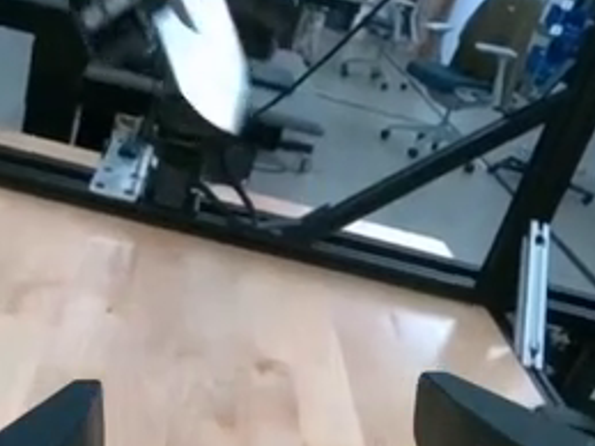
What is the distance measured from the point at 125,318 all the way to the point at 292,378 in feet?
0.46

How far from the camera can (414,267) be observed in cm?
83.0

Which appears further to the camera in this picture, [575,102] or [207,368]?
[575,102]

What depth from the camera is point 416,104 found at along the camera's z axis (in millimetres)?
4687

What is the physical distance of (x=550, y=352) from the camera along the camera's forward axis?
33.47 inches

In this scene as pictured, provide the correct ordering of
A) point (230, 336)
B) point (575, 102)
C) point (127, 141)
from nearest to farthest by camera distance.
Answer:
point (230, 336)
point (575, 102)
point (127, 141)

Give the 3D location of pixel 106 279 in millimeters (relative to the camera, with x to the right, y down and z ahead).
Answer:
(-165, 49, 624)

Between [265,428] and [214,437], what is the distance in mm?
43

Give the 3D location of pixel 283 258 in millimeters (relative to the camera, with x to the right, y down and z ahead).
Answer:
(-17, 38, 775)

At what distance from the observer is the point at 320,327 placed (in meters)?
0.67

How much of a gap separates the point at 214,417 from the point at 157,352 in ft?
0.25

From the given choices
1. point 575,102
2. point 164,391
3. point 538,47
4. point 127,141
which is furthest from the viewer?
point 538,47

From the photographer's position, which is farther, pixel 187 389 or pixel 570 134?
pixel 570 134

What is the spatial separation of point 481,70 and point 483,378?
3913 mm

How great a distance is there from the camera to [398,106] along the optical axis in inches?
183.64

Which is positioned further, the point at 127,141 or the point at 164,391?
the point at 127,141

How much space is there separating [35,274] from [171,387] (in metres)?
0.17

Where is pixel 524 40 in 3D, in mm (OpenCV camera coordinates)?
(1203, -977, 4312)

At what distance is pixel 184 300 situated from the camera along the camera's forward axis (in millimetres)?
632

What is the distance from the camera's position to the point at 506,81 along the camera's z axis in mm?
4248

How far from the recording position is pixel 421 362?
66.8cm

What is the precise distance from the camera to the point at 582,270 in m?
3.45

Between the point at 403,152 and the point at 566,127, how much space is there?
3505 mm
